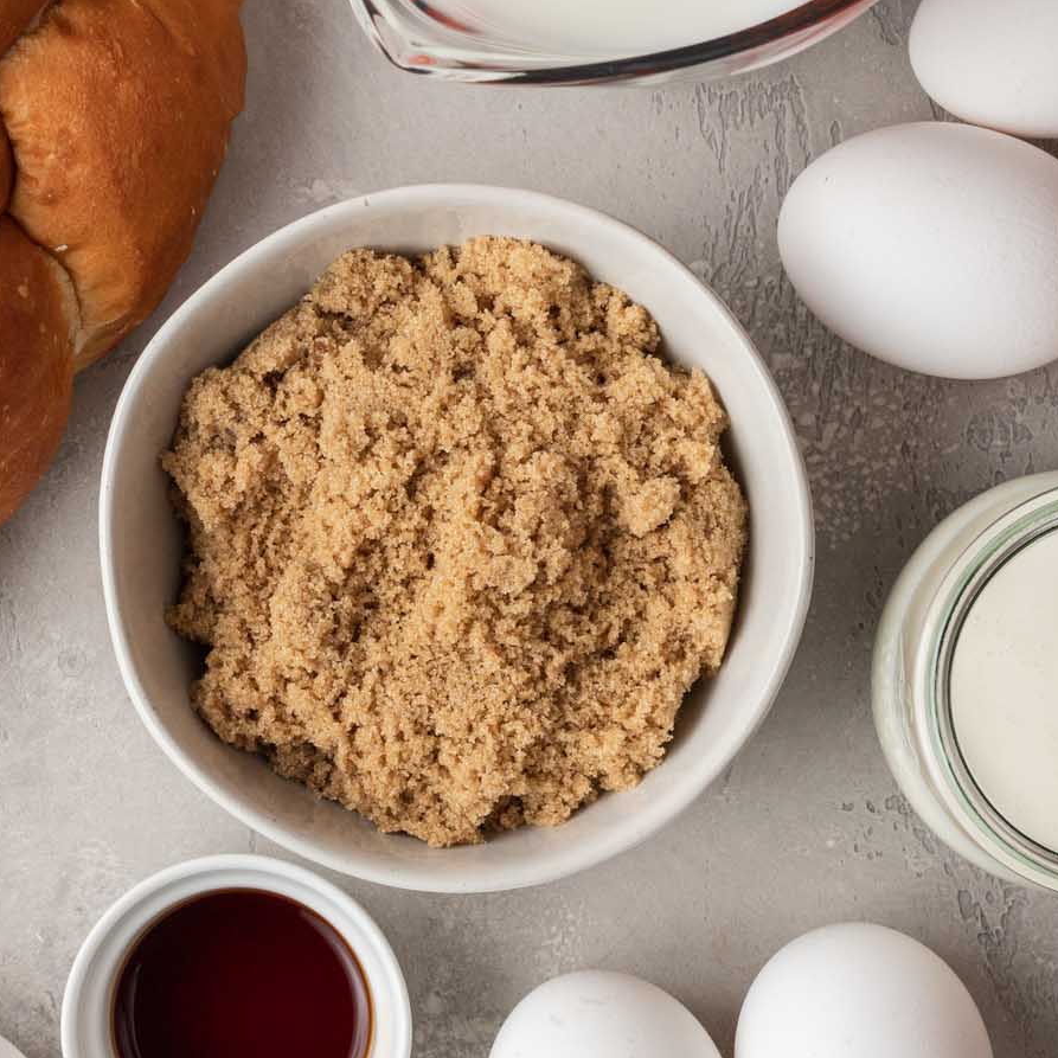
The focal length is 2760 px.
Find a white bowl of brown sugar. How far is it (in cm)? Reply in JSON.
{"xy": [455, 538], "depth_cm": 43.5}
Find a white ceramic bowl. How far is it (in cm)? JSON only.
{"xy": [160, 536], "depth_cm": 46.1}
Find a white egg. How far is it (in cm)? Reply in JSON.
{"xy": [950, 250], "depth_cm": 44.1}
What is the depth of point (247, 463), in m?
0.446
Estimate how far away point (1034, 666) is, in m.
0.445
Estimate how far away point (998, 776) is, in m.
0.446
